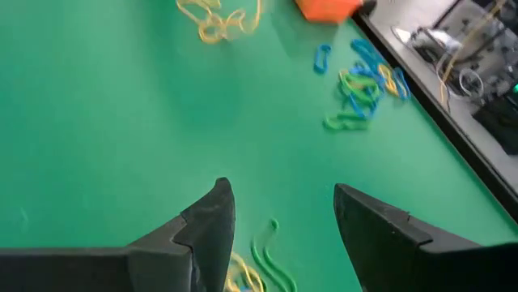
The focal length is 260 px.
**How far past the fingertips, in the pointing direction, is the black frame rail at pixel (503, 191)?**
Something like 24.4 centimeters.

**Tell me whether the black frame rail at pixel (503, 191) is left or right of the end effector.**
The answer is right.

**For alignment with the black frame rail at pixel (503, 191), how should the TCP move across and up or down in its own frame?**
It's 34.5 centimeters to the right and 14.1 centimeters down in the gripper's frame.

